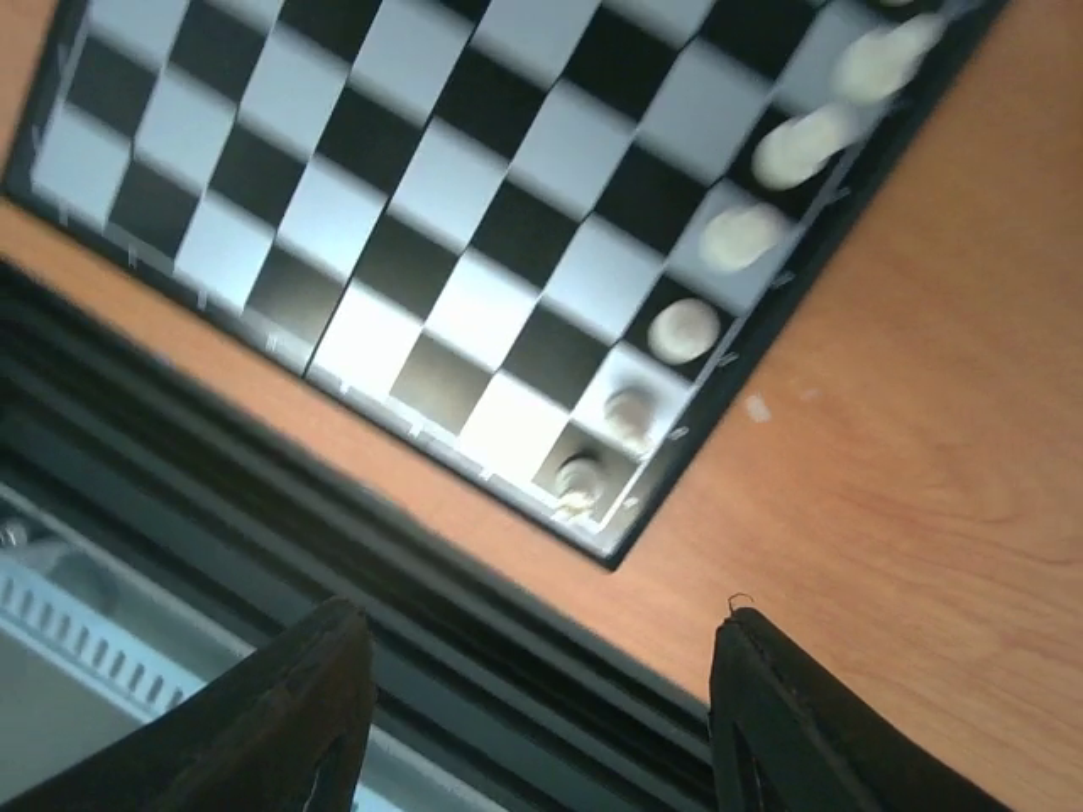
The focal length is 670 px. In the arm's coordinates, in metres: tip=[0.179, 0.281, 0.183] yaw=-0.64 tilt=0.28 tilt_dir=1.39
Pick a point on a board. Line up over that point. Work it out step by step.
Board: at (452, 207)
Spot straight below the gripper: (606, 418)
Offset right in the image ≈ -0.056 m
Offset up in the image ≈ 0.075 m
Image right, in the arm's axes = (cos(yaw), sin(yaw)) = (cos(-0.64), sin(-0.64)) = (0.802, -0.597)
Image up, in the arm's axes = (-sin(yaw), cos(yaw)) = (0.597, 0.802)
Move = offset right * image right + offset up * image up = -0.056 * (0.802, -0.597) + 0.075 * (0.597, 0.802) = (0.000, 0.094) m
Goal = tip + move = (0.179, 0.281) + (0.000, 0.094) = (0.179, 0.375) m
Distance to move = sqrt(0.000^2 + 0.094^2) = 0.094 m
Lined up already (within 0.02 m)? 0.094 >= 0.02, so no
